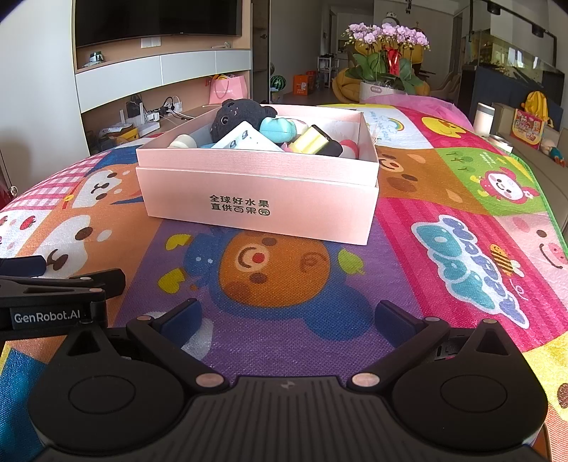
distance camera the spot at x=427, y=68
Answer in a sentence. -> Relative to the camera, the spot at x=427, y=68 sits at a depth of 353.5 cm.
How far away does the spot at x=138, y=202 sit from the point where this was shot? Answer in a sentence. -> The spot at x=138, y=202 has a depth from the camera of 25.3 cm.
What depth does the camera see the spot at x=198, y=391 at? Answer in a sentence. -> Looking through the camera, the spot at x=198, y=391 is about 5.1 cm away.
